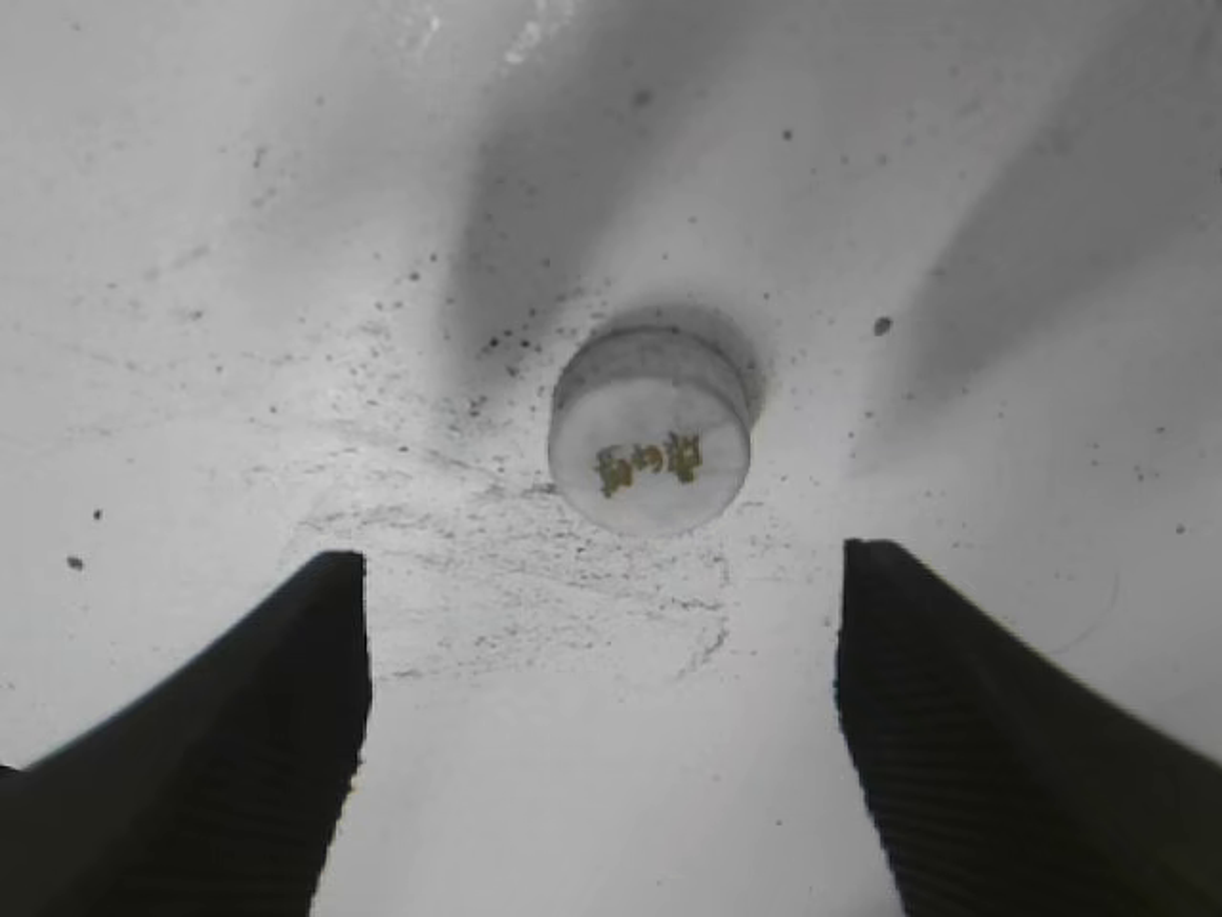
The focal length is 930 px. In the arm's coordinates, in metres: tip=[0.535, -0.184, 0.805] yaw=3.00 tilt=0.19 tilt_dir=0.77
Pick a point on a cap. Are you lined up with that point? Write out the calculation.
Cap: pixel (650, 428)
Where the gripper would land: (619, 527)
Error right in the picture: about 0.004 m
Error up in the picture: about 0.018 m
Picture right, in the arm's axes = (cos(yaw), sin(yaw)) = (cos(3.00), sin(3.00)) = (-0.990, 0.141)
Picture up, in the arm's axes = (-sin(yaw), cos(yaw)) = (-0.141, -0.990)
Move = error right * picture right + error up * picture up = 0.004 * (-0.990, 0.141) + 0.018 * (-0.141, -0.990) = (-0.006, -0.017) m
New position = tip + move = (0.535, -0.184) + (-0.006, -0.017) = (0.529, -0.201) m
Distance to move = sqrt((-0.006)^2 + (-0.017)^2) = 0.018 m
Lined up (within 0.02 m)? 0.018 < 0.02, so yes
